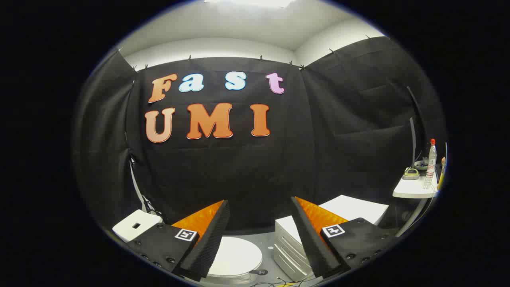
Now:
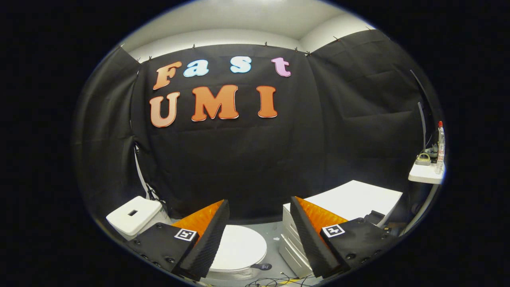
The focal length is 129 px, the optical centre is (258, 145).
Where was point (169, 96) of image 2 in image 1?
[164, 111]
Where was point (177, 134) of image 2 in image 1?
[172, 150]
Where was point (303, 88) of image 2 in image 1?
[296, 105]
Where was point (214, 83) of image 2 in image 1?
[209, 100]
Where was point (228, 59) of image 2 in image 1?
[223, 74]
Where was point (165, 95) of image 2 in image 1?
[161, 110]
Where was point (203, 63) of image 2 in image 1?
[198, 78]
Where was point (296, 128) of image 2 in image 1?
[287, 146]
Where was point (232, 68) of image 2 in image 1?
[226, 85]
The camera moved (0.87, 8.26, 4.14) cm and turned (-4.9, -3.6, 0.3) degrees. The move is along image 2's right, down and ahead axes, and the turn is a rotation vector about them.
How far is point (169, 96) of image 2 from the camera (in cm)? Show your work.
In image 1: (164, 111)
Lens distortion: too large to triangulate
Depth by eye ≈ 84.6 cm
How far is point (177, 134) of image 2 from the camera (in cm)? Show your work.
In image 1: (172, 150)
Lens distortion: too large to triangulate
Depth by eye ≈ 94.9 cm
